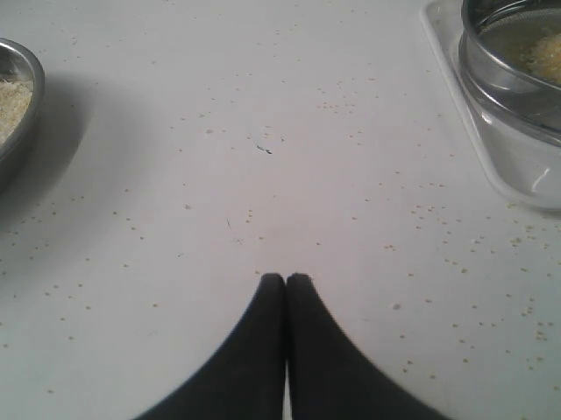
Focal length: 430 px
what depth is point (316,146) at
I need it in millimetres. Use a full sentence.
The z-distance from the camera to point (316,146) is 322 mm.

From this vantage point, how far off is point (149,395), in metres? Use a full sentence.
The camera is separated from point (149,395) by 0.215 m.

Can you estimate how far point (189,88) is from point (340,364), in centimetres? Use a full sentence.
Point (189,88) lies at a distance from point (340,364) of about 33.7 cm.

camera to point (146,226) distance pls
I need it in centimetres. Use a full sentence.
The distance between the lens and point (146,226) is 28.3 cm.

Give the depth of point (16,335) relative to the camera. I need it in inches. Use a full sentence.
Point (16,335) lies at roughly 9.4 in from the camera.

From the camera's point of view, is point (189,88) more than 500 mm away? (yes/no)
No

